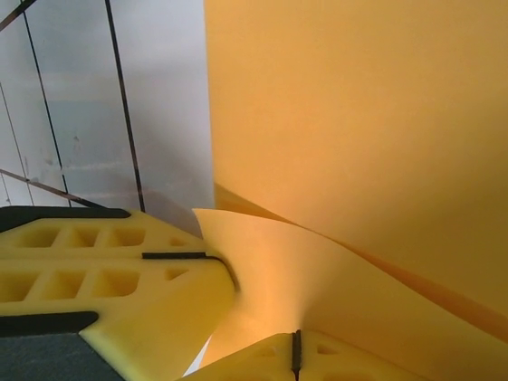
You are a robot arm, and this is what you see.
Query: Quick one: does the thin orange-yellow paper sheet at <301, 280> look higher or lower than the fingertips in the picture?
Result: higher
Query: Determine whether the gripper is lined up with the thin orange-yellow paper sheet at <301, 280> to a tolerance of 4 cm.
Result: yes
